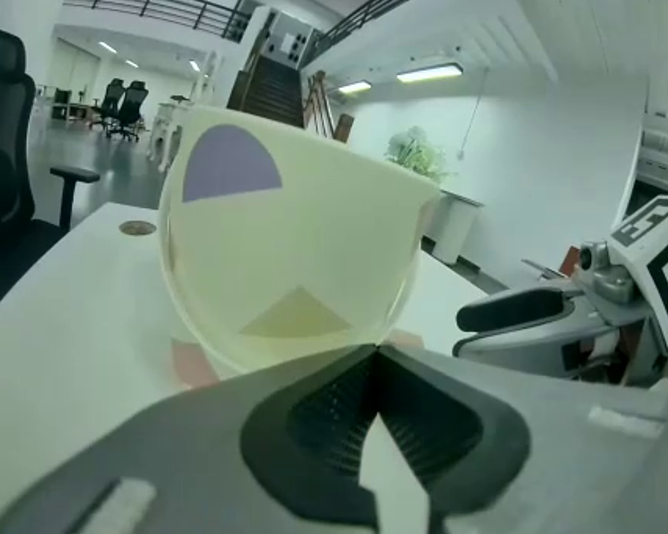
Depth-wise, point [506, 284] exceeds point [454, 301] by 1.63m.
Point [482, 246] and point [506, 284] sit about 0.48m from each other.
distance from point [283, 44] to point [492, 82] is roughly 5.16m
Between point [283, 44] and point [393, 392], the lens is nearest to point [393, 392].
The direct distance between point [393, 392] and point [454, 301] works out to 0.40m.
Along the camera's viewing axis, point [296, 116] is 3.54m out.
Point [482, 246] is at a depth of 2.26m.
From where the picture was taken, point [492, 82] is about 1.90m away.
